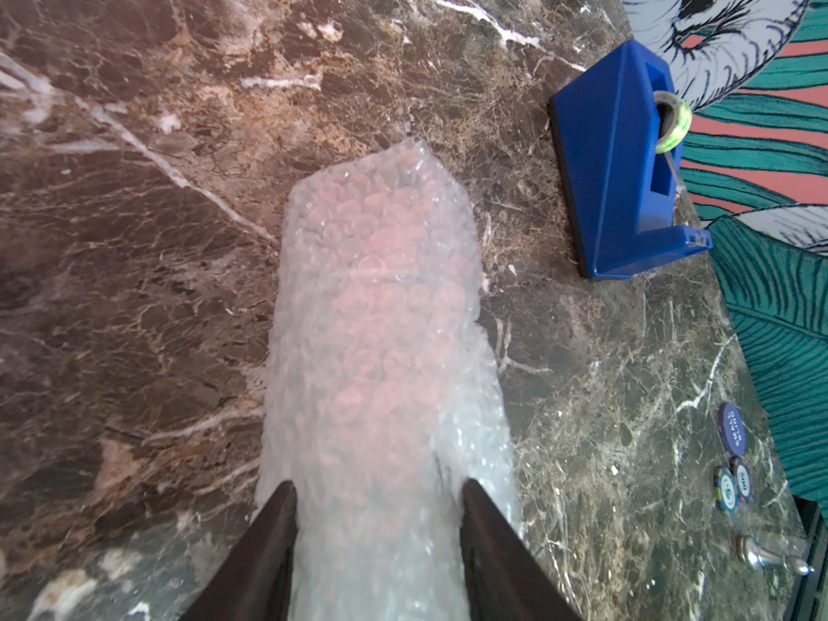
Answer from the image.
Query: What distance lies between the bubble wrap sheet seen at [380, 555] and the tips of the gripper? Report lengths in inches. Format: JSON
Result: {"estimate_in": 0.6}
